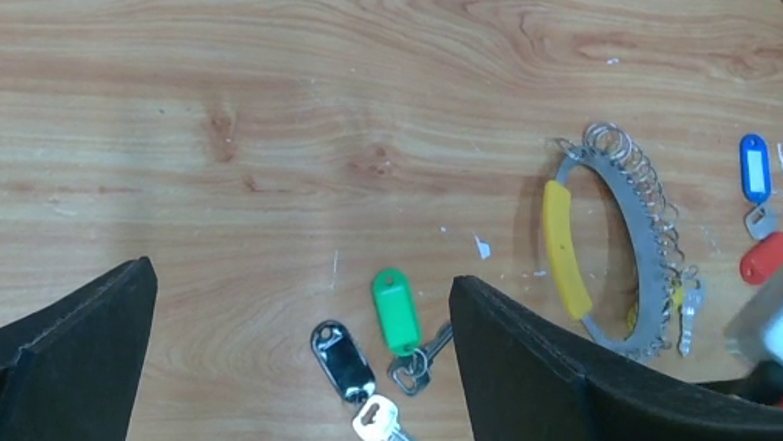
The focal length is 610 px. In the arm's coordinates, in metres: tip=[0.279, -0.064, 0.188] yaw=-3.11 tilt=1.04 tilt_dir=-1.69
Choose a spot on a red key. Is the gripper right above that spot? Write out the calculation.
Red key: at (762, 256)
Where the gripper would land: (218, 286)
Error right in the image ≈ 0.370 m
Error up in the image ≈ 0.029 m
Image right, in the arm's axes = (cos(yaw), sin(yaw)) = (cos(-3.11), sin(-3.11)) = (-1.000, -0.032)
Image up, in the arm's axes = (-sin(yaw), cos(yaw)) = (0.032, -1.000)
Move = error right * image right + error up * image up = 0.370 * (-1.000, -0.032) + 0.029 * (0.032, -1.000) = (-0.369, -0.041) m
New position = tip + move = (0.279, -0.064) + (-0.369, -0.041) = (-0.090, -0.105) m
Length of the move = sqrt((-0.369)^2 + (-0.041)^2) = 0.371 m
Lined up (within 0.02 m)? 0.371 >= 0.02, so no
